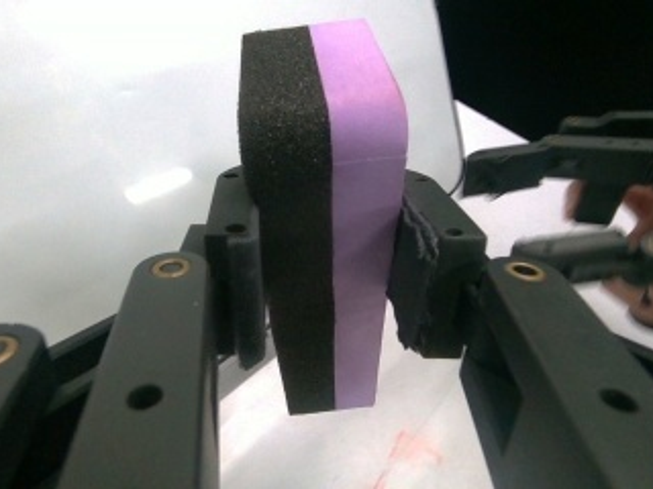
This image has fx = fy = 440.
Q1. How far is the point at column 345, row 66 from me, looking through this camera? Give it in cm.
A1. 9.4

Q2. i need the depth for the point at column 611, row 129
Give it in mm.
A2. 233

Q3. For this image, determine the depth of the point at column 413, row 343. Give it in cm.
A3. 9.7

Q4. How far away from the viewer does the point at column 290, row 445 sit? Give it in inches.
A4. 8.5

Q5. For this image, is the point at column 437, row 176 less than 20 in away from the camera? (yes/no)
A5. Yes.

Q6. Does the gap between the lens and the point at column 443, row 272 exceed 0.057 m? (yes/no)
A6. Yes.

